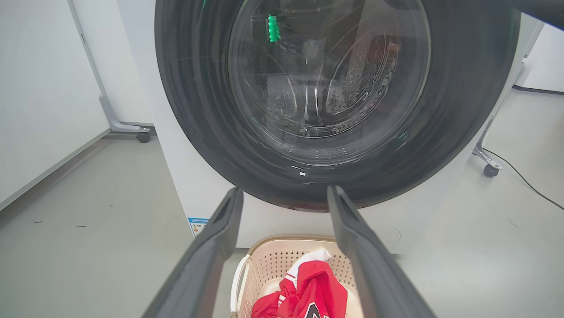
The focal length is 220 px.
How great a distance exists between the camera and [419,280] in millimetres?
597

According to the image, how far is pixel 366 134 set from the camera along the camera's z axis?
1.237 ft

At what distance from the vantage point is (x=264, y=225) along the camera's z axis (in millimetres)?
469

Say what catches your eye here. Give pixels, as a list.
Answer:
- cable [528,184]
- door [463,111]
- basket [282,261]

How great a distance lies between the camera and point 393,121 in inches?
14.03
